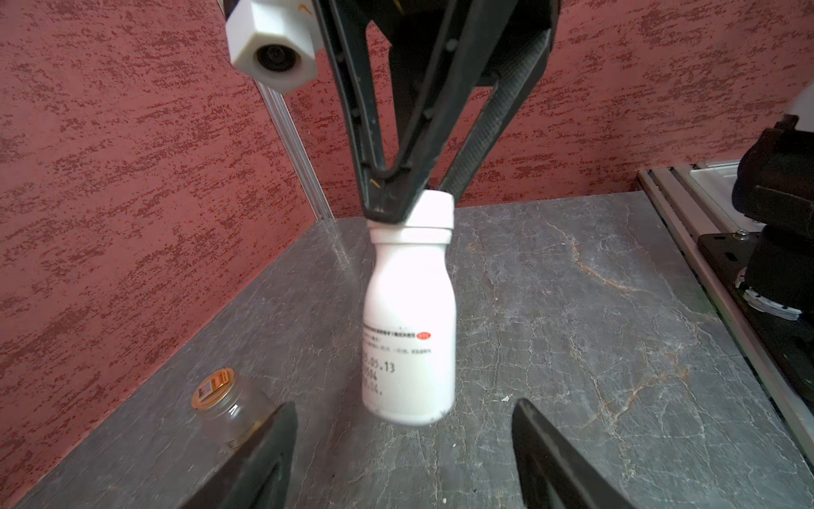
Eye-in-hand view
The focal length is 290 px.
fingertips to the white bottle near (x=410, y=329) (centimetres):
3
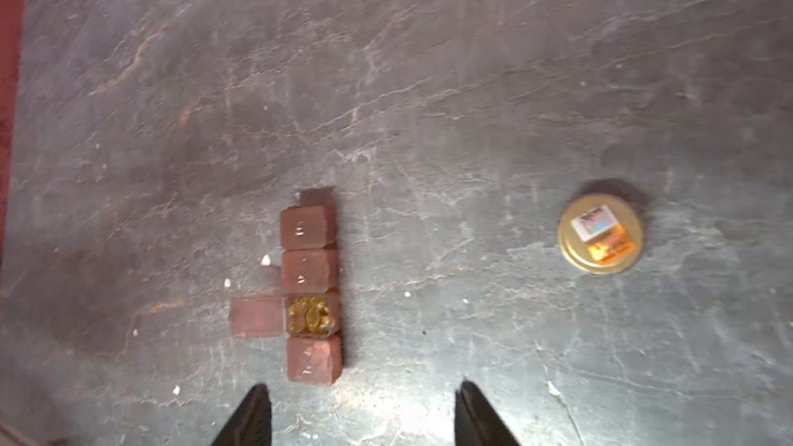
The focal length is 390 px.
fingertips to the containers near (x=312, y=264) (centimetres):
18
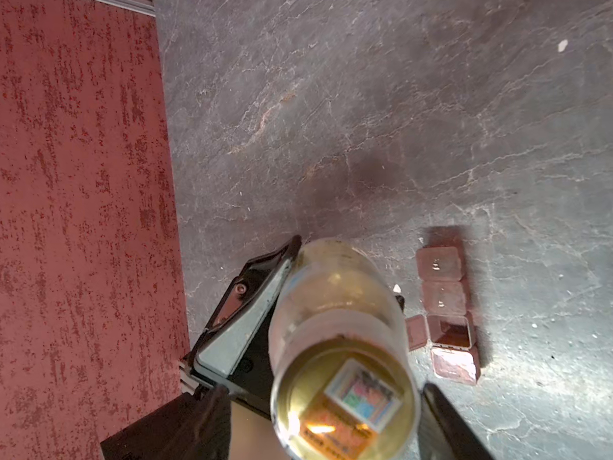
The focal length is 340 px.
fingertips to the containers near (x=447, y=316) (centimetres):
25
